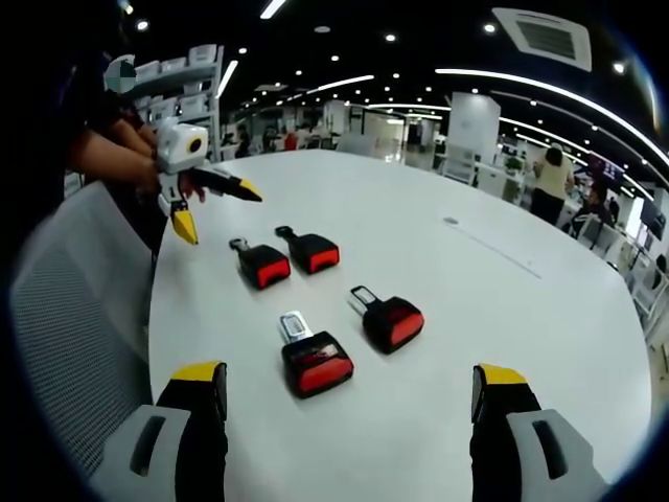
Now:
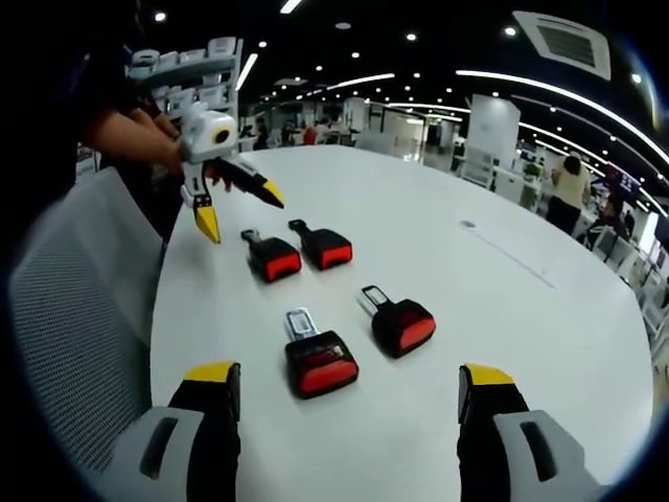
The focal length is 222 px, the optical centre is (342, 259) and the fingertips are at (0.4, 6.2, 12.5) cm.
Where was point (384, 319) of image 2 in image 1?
[374, 317]
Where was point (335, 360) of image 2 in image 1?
[330, 359]
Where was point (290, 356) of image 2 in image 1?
[286, 357]
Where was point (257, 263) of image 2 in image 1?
[248, 270]
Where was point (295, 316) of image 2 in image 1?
[288, 320]
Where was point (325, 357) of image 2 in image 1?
[320, 357]
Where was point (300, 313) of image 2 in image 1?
[293, 316]
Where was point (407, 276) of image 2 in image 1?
[393, 275]
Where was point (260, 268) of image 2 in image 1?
[251, 275]
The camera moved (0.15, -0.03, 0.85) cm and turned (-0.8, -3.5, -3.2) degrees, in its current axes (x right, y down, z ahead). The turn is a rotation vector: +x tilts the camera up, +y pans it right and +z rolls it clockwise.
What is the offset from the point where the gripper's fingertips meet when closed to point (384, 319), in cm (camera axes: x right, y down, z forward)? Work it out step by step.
Same point in image 1: (374, 317)
Lens distortion: small
Corrected for the turn = (374, 317) rotated by (0.8, 3.5, 3.2) degrees = (385, 316)
Disparity in y = 316 - 319 = -3 px, too small to triangulate
Estimated depth ≈ 19.5 cm
Right of the camera ≈ 3.8 cm
Down from the camera ≈ 5.5 cm
From the fingertips = (right, down, depth) - fingertips = (3.8, 5.5, 19.5) - (0.4, 6.2, 12.5) = (3.4, -0.7, 7.0) cm
Is that point where the fingertips would close? no
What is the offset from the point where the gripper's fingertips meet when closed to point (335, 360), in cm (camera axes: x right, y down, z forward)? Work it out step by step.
Same point in image 1: (330, 359)
Lens distortion: small
Corrected for the turn = (330, 359) rotated by (0.8, 3.5, 3.2) degrees = (338, 355)
Disparity in y = 355 - 360 = -5 px, too small to triangulate
Estimated depth ≈ 15.5 cm
Right of the camera ≈ -0.5 cm
Down from the camera ≈ 7.6 cm
From the fingertips = (right, down, depth) - fingertips = (-0.5, 7.6, 15.5) - (0.4, 6.2, 12.5) = (-0.9, 1.4, 3.0) cm
Is that point where the fingertips would close? no
